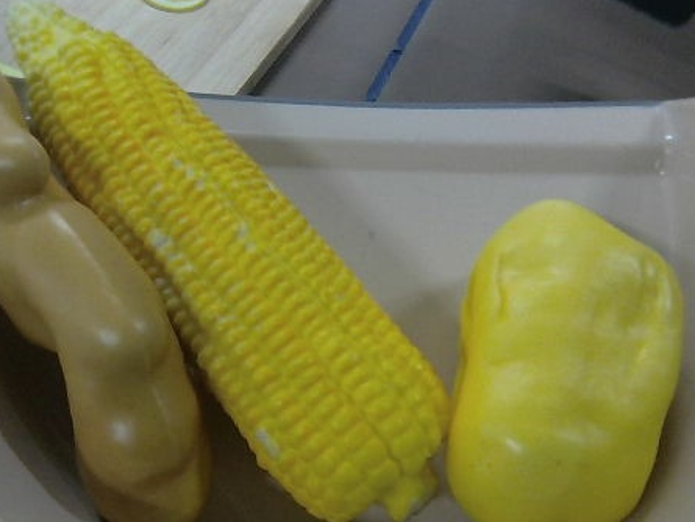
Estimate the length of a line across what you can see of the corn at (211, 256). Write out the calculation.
True size: about 17.8 cm
Edges: (11, 19), (421, 505)
Apparent size = sqrt((421 - 11)^2 + (505 - 19)^2) = 636 px
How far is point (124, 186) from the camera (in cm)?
18.8
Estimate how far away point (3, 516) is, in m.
0.147
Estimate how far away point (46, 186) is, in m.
0.173
